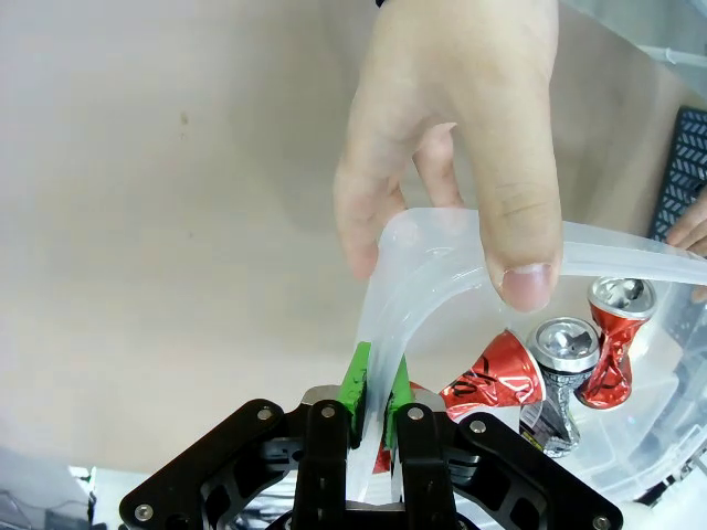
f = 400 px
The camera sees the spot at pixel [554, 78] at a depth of 31 cm.
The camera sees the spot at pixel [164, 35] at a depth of 23 cm.
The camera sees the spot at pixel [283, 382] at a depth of 39 cm.
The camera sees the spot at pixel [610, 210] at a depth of 39 cm.
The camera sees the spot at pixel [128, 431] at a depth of 38 cm.
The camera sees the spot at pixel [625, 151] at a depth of 36 cm.
